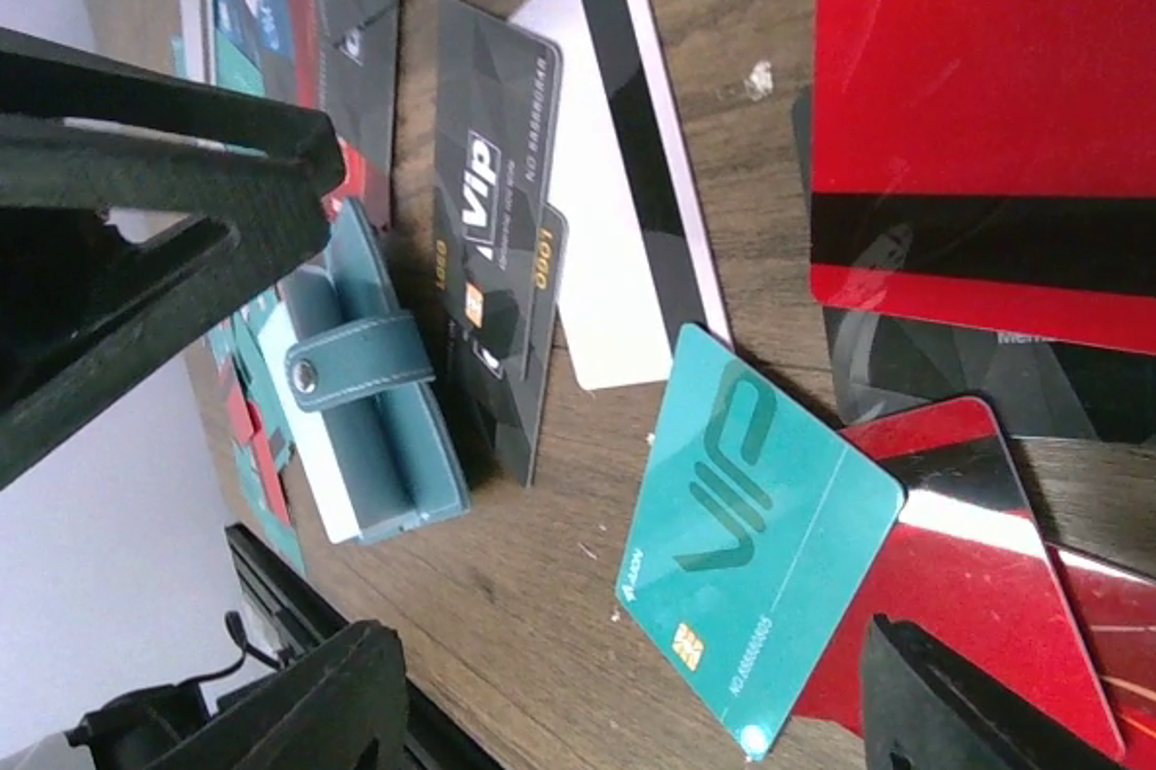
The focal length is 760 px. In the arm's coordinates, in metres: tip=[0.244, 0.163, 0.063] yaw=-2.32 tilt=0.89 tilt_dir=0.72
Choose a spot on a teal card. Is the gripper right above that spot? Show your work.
Teal card: pixel (765, 517)
Going straight down, the gripper lands at: (876, 528)
Error right in the picture ≈ -0.023 m
Error up in the picture ≈ -0.009 m
Picture right, in the arm's axes = (cos(yaw), sin(yaw)) = (cos(-2.32), sin(-2.32)) = (-0.681, -0.732)
Picture up, in the arm's axes = (-sin(yaw), cos(yaw)) = (0.732, -0.681)
Move = error right × picture right + error up × picture up = -0.023 × (-0.681, -0.732) + (-0.009) × (0.732, -0.681) = (0.009, 0.023) m
New position = tip + move = (0.244, 0.163) + (0.009, 0.023) = (0.253, 0.186) m
Distance to move = √(0.009² + 0.023²) = 0.025 m
Lined up (within 0.02 m)? 0.025 ≥ 0.02, so no
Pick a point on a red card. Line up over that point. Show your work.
Red card: pixel (963, 566)
Going straight down, the gripper lands at: (876, 528)
Error right in the picture ≈ 0.015 m
Error up in the picture ≈ -0.001 m
Picture right, in the arm's axes = (cos(yaw), sin(yaw)) = (cos(-2.32), sin(-2.32)) = (-0.681, -0.732)
Picture up, in the arm's axes = (-sin(yaw), cos(yaw)) = (0.732, -0.681)
Move = error right × picture right + error up × picture up = 0.015 × (-0.681, -0.732) + (-0.001) × (0.732, -0.681) = (-0.011, -0.010) m
New position = tip + move = (0.244, 0.163) + (-0.011, -0.010) = (0.233, 0.153) m
Distance to move = √((-0.011)² + (-0.010)²) = 0.015 m
Lined up before the move (within 0.02 m)? 0.015 < 0.02, so yes
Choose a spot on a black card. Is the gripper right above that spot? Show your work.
Black card: pixel (496, 69)
Going straight down, the gripper lands at: (876, 528)
Error right in the picture ≈ -0.109 m
Error up in the picture ≈ 0.073 m
Picture right, in the arm's axes = (cos(yaw), sin(yaw)) = (cos(-2.32), sin(-2.32)) = (-0.681, -0.732)
Picture up, in the arm's axes = (-sin(yaw), cos(yaw)) = (0.732, -0.681)
Move = error right × picture right + error up × picture up = -0.109 × (-0.681, -0.732) + 0.073 × (0.732, -0.681) = (0.128, 0.030) m
New position = tip + move = (0.244, 0.163) + (0.128, 0.030) = (0.372, 0.193) m
Distance to move = √(0.128² + 0.030²) = 0.131 m
Lined up (within 0.02 m)? 0.131 ≥ 0.02, so no
